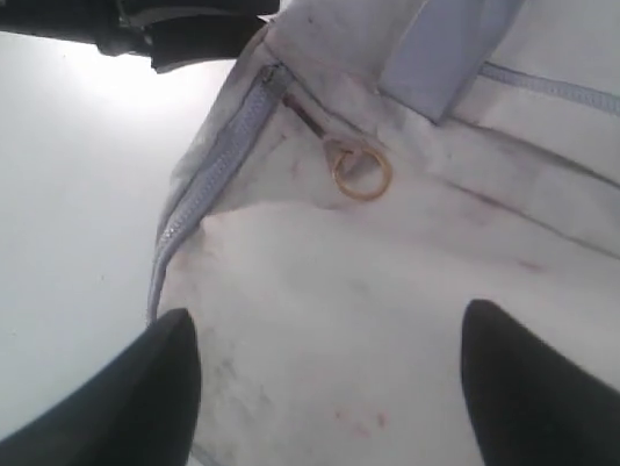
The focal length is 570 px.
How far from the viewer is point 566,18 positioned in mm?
263

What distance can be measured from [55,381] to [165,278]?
0.908ft

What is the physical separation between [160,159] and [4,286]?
227 millimetres

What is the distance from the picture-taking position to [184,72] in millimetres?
544

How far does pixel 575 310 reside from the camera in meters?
0.216

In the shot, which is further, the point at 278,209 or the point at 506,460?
the point at 278,209

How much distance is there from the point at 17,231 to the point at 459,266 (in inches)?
20.52

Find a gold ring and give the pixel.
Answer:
(360, 172)

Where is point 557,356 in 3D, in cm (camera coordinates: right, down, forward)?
(3.9, 1.9, 9.1)

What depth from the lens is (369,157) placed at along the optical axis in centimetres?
29.7

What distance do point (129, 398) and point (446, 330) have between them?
186mm

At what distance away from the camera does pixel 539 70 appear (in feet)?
0.865

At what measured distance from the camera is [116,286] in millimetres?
509

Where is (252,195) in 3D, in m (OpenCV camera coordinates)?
(-0.031, -0.020, 0.310)

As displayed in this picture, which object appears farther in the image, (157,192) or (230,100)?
(157,192)

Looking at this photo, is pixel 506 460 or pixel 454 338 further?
pixel 454 338

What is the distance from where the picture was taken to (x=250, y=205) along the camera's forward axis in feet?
1.010

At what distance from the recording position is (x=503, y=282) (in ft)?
0.789
